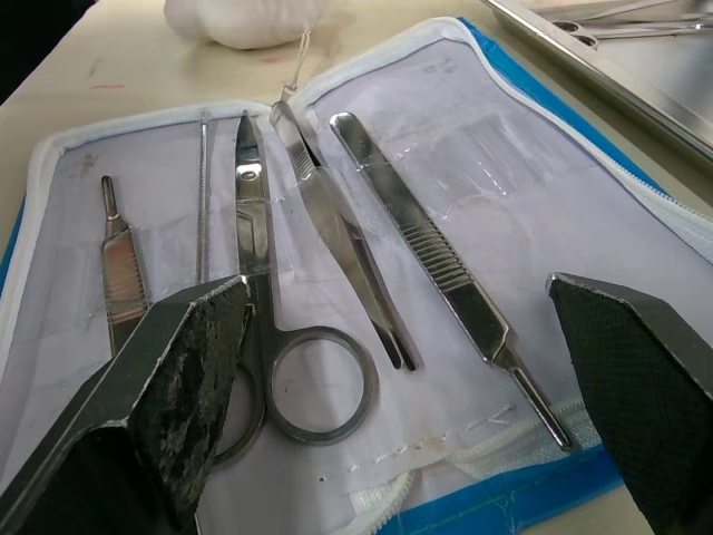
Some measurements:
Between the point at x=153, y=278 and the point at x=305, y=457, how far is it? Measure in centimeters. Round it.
Around 6 cm.

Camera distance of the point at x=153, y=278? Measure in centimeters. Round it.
Around 11 cm.

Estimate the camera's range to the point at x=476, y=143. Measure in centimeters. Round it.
Around 14 cm.

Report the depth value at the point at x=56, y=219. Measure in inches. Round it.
Around 5 in.

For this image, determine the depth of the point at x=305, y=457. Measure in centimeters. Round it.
Around 9 cm.

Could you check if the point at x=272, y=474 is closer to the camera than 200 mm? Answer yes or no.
Yes.

